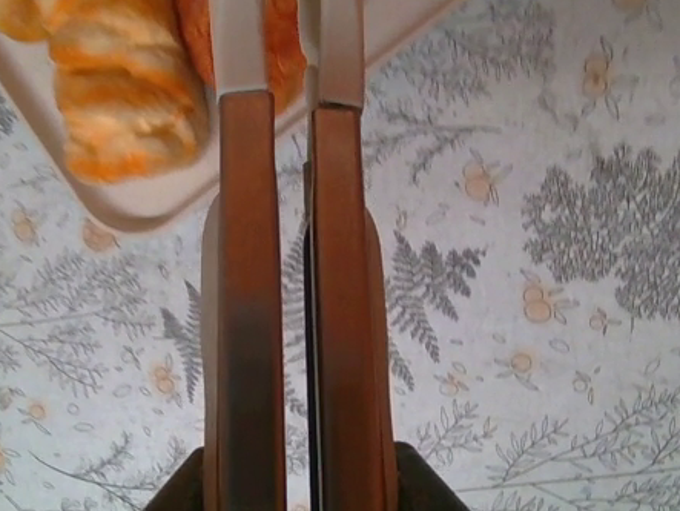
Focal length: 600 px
(1) How far does the camera sit from the spot at pixel [398, 496]? Write numbers in words.
Solution: Eight centimetres
(2) Say how far the spot at pixel [398, 496] is from the spot at pixel [582, 6]. Write numbers in words.
Solution: Twenty-four centimetres
(3) Estimate the distance between the camera and the spot at pixel [99, 126]. Write numbers in words.
Solution: Twenty-four centimetres
(4) camera to the spot at pixel [531, 79] distance pls
Write numbers in words.
Solution: Twenty-six centimetres
(5) What's the distance from my viewpoint to the spot at pixel [634, 20]? Write numbers in words.
Solution: Twenty-five centimetres
